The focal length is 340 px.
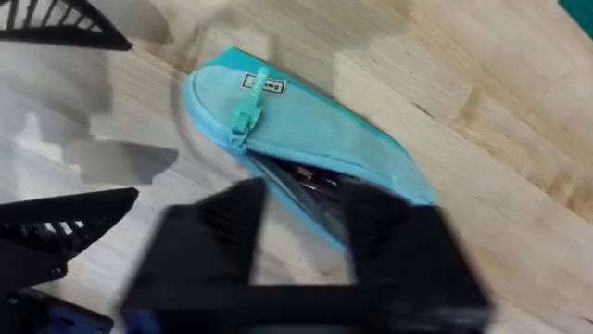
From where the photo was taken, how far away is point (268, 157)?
25.4cm

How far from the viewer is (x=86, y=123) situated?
12.33 inches

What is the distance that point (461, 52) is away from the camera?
1.055ft

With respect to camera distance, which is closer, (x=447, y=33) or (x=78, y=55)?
(x=78, y=55)

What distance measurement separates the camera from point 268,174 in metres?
0.247

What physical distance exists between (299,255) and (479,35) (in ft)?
0.941

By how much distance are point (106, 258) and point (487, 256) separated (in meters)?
0.432

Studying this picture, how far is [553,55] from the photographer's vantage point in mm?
330

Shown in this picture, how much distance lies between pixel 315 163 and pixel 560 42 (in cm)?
28.3

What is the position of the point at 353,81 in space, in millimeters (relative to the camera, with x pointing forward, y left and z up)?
(321, -50, 77)

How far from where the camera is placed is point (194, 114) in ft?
0.799

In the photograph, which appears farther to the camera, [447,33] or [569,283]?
[569,283]

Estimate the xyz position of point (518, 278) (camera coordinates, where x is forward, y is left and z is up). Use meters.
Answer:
(0.418, -0.269, -0.144)

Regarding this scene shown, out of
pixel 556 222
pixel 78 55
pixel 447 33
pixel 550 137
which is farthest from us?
pixel 556 222

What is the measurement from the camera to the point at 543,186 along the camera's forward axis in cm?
37.8

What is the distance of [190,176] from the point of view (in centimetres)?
33.9

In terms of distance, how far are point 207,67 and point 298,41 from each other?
87 millimetres
